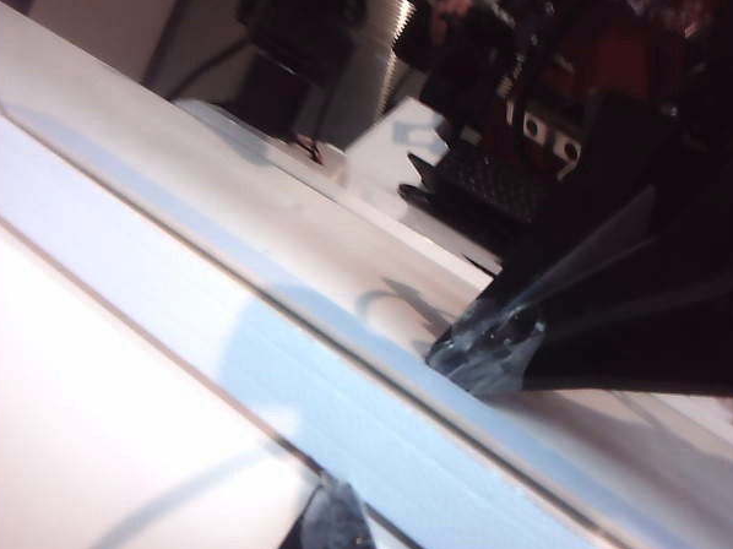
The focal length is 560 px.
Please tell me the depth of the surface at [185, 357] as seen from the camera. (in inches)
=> 4.4
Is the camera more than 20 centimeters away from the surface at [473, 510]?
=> Nope.
